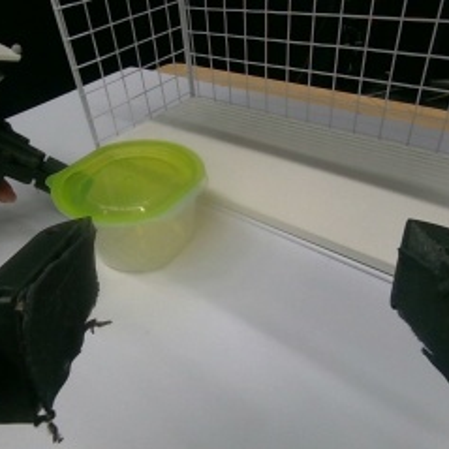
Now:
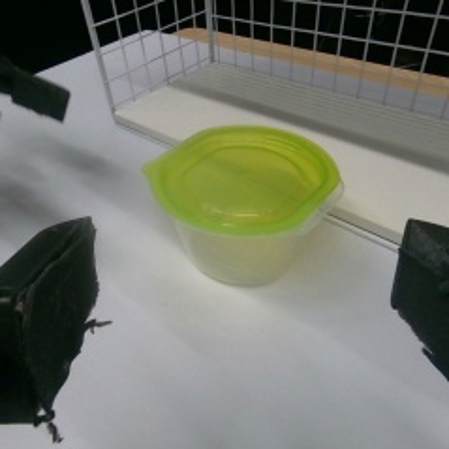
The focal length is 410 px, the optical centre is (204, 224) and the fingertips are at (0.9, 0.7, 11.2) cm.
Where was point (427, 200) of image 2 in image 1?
[394, 222]
